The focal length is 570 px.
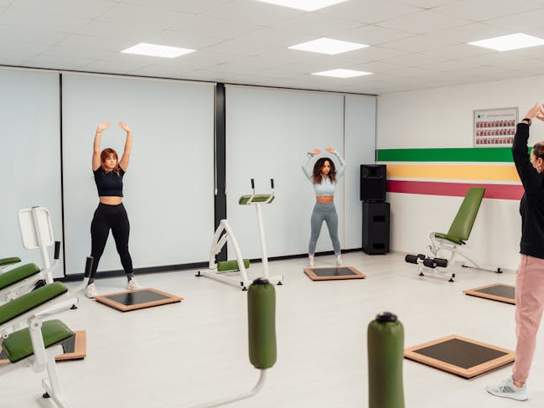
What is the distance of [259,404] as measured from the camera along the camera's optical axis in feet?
11.6

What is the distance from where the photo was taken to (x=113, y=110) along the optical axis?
725 cm

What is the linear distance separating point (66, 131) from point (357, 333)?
170 inches

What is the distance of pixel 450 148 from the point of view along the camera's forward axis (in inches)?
322

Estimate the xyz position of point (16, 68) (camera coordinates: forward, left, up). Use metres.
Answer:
(6.72, 2.90, 1.55)

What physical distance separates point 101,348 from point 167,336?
1.79 ft

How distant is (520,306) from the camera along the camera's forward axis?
3332 millimetres

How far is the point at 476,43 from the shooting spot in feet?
17.1

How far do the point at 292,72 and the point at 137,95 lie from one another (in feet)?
6.59

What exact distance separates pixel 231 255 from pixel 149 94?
2.50 meters

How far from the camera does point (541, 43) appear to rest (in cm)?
516

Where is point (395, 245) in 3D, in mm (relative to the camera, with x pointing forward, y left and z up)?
(9117, -2007, -683)

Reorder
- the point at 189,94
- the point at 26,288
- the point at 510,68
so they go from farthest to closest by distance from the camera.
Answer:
the point at 189,94 → the point at 510,68 → the point at 26,288

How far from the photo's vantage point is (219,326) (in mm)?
5200

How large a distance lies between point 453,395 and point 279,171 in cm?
530

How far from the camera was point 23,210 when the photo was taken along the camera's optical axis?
5113 millimetres

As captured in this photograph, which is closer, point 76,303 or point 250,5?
point 250,5

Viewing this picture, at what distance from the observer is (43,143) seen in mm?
6914

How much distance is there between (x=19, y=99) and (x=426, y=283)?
5.25 m

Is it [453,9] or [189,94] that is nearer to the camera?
[453,9]

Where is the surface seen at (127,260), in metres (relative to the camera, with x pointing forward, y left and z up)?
(6.69, 1.64, -0.65)

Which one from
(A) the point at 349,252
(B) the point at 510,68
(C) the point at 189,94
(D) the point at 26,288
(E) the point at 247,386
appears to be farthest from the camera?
(A) the point at 349,252

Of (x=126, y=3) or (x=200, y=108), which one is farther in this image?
(x=200, y=108)
